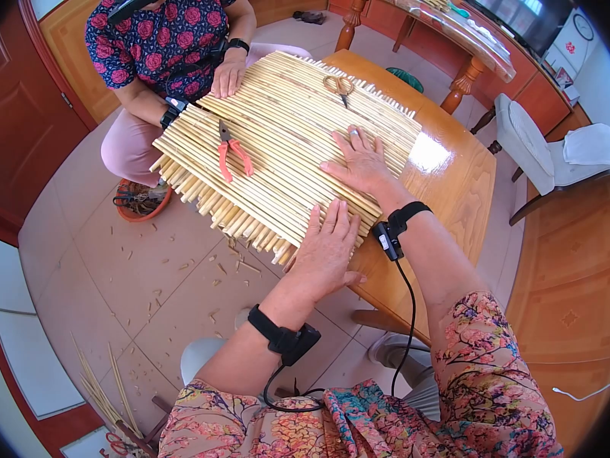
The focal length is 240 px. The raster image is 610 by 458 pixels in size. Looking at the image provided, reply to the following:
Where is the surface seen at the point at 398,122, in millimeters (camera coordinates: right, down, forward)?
(225, -251, 483)

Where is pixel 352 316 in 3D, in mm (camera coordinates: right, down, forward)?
(173, 311, 790)

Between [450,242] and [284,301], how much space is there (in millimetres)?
230

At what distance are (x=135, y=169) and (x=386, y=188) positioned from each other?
0.600m

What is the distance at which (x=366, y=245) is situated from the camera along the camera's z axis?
40.2cm

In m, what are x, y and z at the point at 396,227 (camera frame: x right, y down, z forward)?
(0.137, -0.002, 0.330)

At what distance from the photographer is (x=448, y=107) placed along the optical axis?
0.771 meters

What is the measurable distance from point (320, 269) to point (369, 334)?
2.067ft

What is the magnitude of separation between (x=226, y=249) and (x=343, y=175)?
0.567 metres

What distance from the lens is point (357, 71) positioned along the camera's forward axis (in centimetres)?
56.1

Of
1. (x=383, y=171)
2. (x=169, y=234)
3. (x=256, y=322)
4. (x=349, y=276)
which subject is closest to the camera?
(x=256, y=322)

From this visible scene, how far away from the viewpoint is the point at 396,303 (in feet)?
1.239

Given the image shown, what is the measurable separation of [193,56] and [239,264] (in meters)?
0.686

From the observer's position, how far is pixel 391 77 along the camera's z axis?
584 millimetres

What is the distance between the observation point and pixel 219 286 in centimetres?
77.3

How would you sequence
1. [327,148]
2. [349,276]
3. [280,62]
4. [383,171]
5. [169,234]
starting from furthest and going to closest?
[169,234]
[280,62]
[327,148]
[383,171]
[349,276]

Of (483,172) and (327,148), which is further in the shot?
(483,172)

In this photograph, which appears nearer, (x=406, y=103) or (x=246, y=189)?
(x=246, y=189)

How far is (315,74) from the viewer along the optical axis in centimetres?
50.7

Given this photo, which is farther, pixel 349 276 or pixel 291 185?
pixel 291 185

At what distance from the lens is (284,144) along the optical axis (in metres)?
0.423

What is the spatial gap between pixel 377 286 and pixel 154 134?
650mm

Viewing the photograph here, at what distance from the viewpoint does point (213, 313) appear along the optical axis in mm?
731
